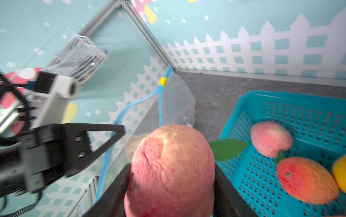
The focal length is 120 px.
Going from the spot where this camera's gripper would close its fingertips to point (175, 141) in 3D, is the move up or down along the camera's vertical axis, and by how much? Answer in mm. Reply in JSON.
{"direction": "up", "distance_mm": 29}

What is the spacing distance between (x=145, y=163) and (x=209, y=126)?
1.256 ft

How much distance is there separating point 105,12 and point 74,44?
7.04 inches

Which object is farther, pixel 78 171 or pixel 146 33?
pixel 146 33

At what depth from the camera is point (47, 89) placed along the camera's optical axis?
0.181 meters

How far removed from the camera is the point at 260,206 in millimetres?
255

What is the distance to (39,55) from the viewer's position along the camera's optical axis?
0.436 m

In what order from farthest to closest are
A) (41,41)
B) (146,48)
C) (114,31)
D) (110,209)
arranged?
(146,48)
(114,31)
(41,41)
(110,209)

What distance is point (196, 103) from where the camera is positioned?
0.514 meters

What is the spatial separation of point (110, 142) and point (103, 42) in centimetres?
51.8

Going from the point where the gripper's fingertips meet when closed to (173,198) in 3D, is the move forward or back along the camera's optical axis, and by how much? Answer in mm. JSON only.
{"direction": "back", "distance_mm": 31}

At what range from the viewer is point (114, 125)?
201 mm

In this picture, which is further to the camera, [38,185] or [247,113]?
[247,113]

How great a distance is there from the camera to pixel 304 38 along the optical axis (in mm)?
293

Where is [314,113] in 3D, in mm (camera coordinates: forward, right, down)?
(222, 265, 15)

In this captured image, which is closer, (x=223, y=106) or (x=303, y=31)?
(x=303, y=31)

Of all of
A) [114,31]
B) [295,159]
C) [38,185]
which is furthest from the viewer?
[114,31]

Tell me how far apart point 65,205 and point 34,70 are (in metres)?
0.596

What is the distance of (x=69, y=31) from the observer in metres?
0.468

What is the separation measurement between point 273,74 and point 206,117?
0.262 metres

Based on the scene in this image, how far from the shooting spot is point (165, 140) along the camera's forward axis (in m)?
0.078

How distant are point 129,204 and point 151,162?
2.6 cm

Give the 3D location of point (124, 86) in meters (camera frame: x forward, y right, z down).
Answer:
(0.646, -0.246, -0.091)

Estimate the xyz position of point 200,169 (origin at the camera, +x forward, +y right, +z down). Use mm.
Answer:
(70, 17, 35)

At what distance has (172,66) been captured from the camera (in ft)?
2.539

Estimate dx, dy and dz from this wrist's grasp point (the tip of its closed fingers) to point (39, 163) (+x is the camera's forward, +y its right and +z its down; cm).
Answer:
(4.7, -15.4, 1.3)

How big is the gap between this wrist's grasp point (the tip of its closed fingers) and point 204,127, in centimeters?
36.2
